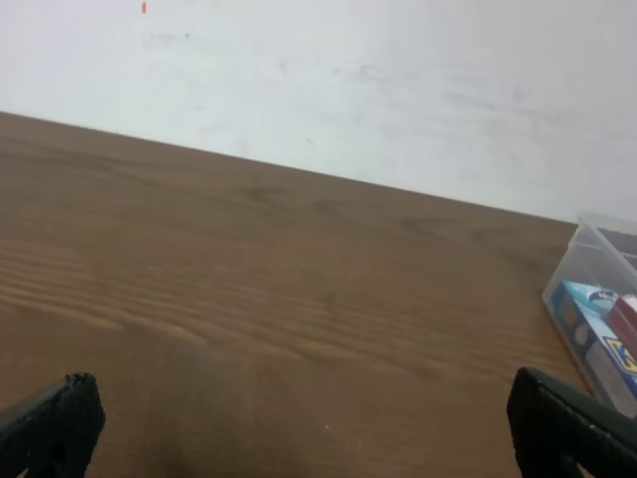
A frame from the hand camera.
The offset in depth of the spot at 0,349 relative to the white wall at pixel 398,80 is -28.0 cm.
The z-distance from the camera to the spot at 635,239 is 42.6 cm.
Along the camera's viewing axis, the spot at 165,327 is 32.0 cm out.
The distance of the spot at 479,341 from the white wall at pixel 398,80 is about 33.6 cm.
